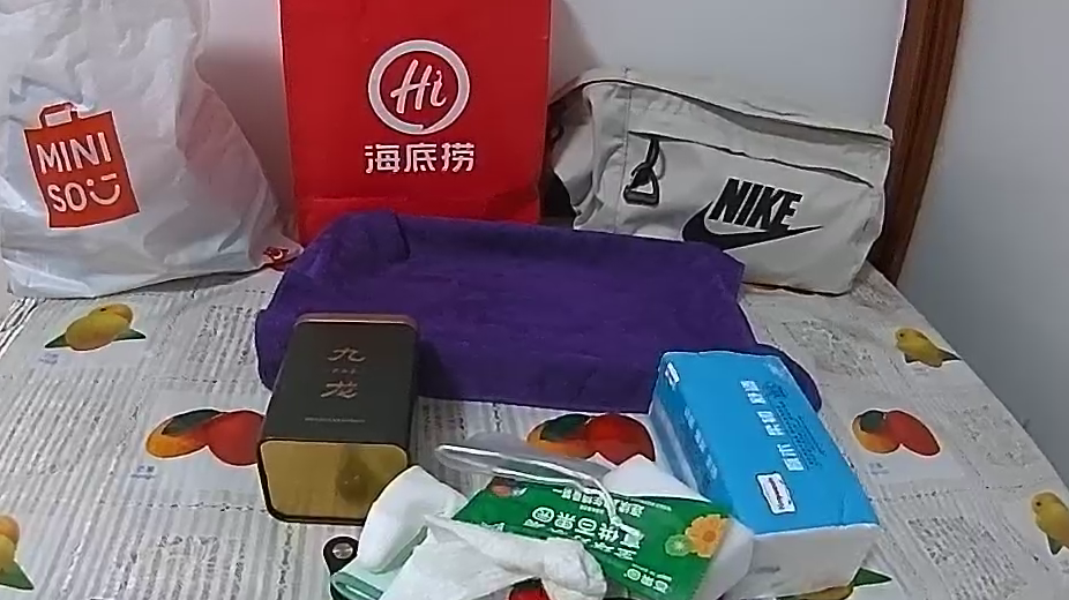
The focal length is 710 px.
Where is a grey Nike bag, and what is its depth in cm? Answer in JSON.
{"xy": [731, 181], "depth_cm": 58.3}
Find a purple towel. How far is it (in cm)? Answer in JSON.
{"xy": [511, 314], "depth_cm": 56.0}
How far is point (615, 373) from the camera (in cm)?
45.8
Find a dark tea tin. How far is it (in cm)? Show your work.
Pixel: (338, 418)
Edge pixels: (264, 414), (412, 423)
Span in the image = sqrt((412 - 264)^2 + (423 - 414)^2) = 148 px
Actual span: about 7.8 cm
Distance = focal length * actual span / span in the image = 710 * 7.8 / 148 = 37.4 cm
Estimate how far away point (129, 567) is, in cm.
35.5
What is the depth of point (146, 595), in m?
0.339
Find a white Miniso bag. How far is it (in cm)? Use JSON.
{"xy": [96, 124], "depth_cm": 45.2}
